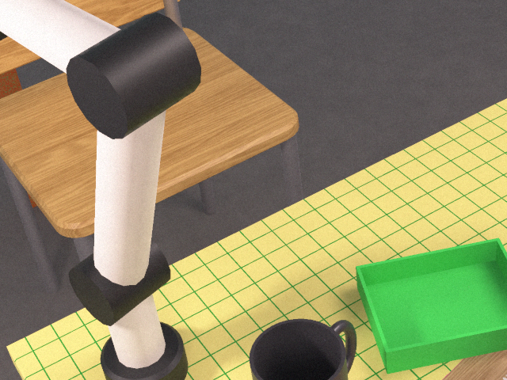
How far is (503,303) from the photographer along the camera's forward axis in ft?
3.08

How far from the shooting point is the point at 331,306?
3.165ft

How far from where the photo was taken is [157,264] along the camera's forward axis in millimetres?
831

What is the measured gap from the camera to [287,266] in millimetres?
1015

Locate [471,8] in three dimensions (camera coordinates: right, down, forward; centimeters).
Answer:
(59.8, -49.8, 268.6)

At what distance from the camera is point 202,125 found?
1.62 metres

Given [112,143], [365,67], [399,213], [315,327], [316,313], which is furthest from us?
[365,67]

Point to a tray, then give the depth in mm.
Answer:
(437, 305), 946 mm

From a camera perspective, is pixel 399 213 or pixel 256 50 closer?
pixel 399 213

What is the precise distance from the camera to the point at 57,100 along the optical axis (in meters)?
1.73

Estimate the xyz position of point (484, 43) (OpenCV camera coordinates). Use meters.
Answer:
(0.599, -0.379, 2.544)

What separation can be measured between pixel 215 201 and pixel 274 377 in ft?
4.42

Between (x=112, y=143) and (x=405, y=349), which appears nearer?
(x=112, y=143)

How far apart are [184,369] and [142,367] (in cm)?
4.3

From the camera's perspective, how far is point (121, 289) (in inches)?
31.95

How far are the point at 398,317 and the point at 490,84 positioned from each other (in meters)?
1.58

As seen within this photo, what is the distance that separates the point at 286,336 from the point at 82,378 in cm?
22.4

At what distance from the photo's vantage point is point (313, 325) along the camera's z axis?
2.675ft
